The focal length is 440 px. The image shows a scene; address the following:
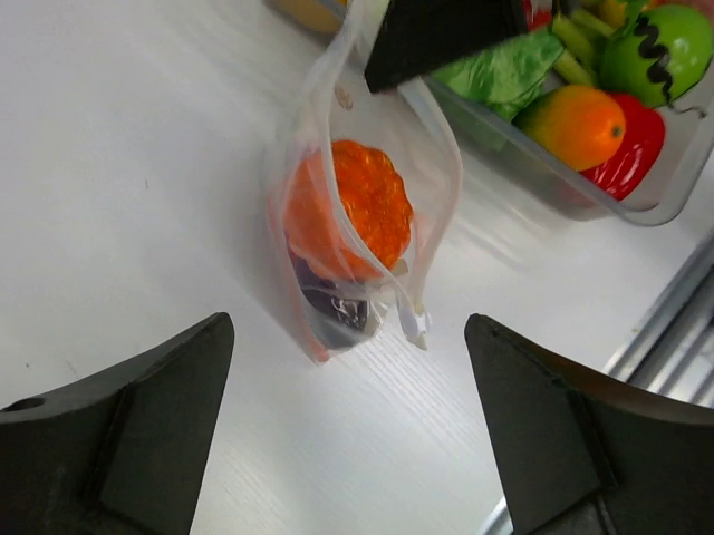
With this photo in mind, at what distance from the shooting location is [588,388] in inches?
3.45

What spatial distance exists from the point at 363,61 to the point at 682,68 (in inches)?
11.81

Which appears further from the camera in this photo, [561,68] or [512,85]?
[561,68]

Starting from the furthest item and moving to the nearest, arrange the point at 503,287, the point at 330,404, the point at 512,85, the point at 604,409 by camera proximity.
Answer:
the point at 503,287, the point at 330,404, the point at 512,85, the point at 604,409

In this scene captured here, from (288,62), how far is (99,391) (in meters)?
0.376

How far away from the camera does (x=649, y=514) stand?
2.48 inches

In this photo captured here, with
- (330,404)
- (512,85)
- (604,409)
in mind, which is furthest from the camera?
(330,404)

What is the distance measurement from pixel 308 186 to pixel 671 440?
190 millimetres

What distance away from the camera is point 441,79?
1.015ft

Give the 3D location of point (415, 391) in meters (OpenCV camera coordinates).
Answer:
(0.047, 0.100, 0.361)

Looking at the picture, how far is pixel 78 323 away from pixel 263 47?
0.924 ft

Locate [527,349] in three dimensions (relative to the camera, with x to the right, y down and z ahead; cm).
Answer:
(4.4, 2.0, 11.4)

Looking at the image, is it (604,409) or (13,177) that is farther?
(13,177)

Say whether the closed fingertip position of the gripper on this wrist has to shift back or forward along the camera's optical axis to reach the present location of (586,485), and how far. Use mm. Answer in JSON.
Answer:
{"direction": "back", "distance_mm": 73}

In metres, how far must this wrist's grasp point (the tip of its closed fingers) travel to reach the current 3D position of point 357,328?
0.108

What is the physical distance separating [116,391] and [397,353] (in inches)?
11.65

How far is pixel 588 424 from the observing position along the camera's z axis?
0.076 metres

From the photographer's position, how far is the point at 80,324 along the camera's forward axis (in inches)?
12.90

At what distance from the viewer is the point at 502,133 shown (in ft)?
1.043

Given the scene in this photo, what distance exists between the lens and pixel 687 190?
332 mm

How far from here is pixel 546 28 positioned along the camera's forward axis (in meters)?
0.328

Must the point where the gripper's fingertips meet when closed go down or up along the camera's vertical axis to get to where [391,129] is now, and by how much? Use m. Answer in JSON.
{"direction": "up", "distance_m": 0.100}

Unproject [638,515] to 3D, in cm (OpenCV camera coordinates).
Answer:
(4.2, 3.7, 6.5)

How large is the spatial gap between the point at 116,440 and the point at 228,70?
37.5cm

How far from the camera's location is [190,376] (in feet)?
0.365

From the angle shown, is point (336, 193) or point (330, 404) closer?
point (336, 193)

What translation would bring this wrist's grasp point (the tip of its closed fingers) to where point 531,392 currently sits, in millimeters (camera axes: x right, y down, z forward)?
(42, 9, -49)
